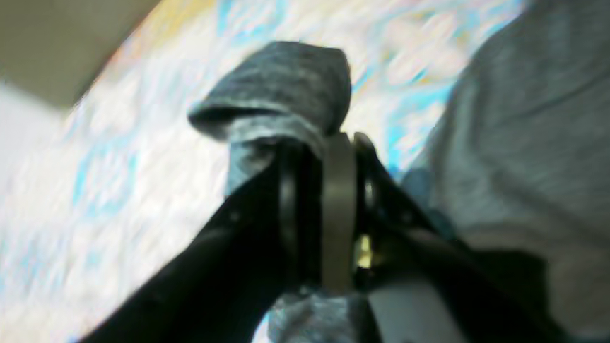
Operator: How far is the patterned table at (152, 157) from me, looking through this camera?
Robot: roughly 416 mm
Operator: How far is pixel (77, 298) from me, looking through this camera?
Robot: roughly 406 mm
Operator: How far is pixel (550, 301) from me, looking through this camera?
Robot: roughly 245 mm
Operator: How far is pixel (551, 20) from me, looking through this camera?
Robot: roughly 291 mm
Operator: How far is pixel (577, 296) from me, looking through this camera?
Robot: roughly 240 mm
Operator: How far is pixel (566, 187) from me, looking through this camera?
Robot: roughly 259 mm
